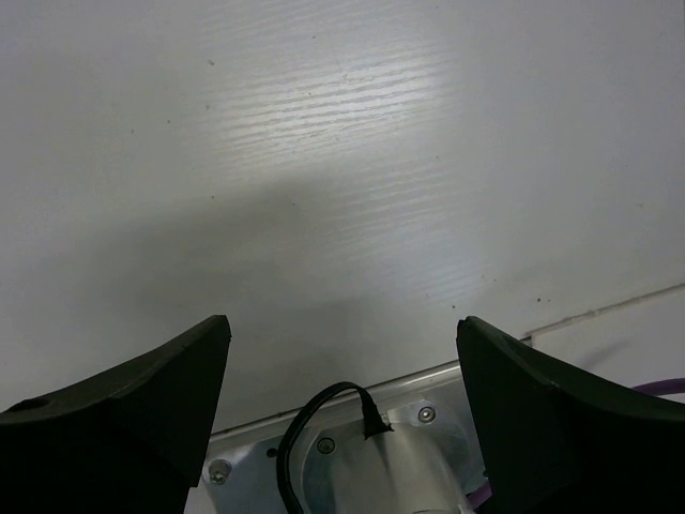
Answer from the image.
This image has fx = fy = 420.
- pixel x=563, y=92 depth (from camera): 227mm.
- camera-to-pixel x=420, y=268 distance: 235mm.
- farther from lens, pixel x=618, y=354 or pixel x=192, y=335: Pixel x=618, y=354.
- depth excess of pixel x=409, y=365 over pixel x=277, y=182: 33mm.
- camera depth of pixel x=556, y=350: 254mm.
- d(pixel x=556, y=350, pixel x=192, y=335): 220mm.
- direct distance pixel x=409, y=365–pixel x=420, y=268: 59mm.
